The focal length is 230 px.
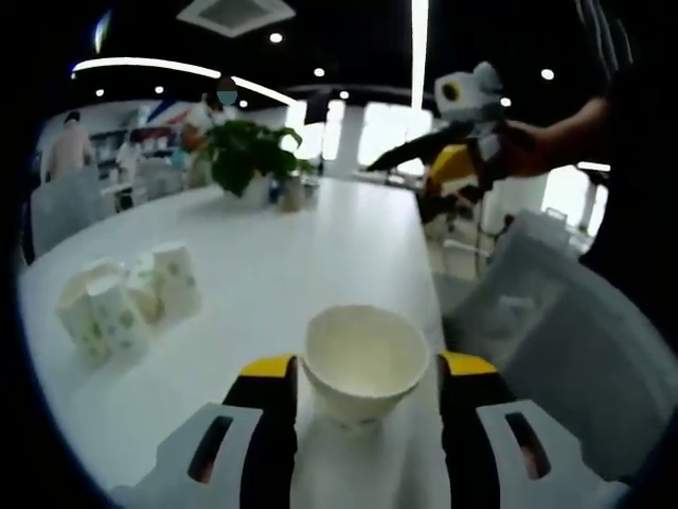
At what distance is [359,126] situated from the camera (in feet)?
15.373

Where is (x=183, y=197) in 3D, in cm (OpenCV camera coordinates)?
(-82.7, -29.1, 76.8)

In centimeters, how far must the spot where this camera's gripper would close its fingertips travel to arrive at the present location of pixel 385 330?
1.9

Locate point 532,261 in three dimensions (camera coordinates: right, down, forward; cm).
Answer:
(19.9, 0.1, 21.1)

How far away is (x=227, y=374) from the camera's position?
0.529ft

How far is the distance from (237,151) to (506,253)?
65.9 centimetres

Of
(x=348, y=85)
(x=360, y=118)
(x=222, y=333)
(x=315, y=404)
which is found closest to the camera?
(x=315, y=404)

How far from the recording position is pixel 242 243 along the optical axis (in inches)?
16.62

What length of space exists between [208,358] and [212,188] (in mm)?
1212

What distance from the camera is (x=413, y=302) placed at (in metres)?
0.324

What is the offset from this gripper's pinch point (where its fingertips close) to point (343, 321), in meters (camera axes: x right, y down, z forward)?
(-0.008, -0.015, 0.004)

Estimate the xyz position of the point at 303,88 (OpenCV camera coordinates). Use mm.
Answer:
(-1338, -3880, 3871)

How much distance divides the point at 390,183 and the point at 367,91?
291.9 cm

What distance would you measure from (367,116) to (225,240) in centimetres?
535.6

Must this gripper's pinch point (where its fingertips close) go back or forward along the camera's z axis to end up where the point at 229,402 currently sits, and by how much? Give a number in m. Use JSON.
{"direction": "back", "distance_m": 0.064}

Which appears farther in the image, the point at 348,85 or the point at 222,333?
the point at 348,85

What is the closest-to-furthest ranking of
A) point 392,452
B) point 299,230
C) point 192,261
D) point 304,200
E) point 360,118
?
point 392,452 < point 192,261 < point 299,230 < point 304,200 < point 360,118

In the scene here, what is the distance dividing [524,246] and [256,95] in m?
6.392

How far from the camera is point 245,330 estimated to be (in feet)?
0.717

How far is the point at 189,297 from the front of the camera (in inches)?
8.39

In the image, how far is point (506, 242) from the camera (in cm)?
26.0

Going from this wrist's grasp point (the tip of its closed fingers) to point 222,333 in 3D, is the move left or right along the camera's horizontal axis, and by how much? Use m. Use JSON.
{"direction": "left", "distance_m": 0.152}

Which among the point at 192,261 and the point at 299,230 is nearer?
the point at 192,261

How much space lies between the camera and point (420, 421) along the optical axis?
0.153 meters

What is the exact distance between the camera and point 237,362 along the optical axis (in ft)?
0.584

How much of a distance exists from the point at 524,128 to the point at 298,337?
377mm

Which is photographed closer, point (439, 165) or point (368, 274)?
point (439, 165)
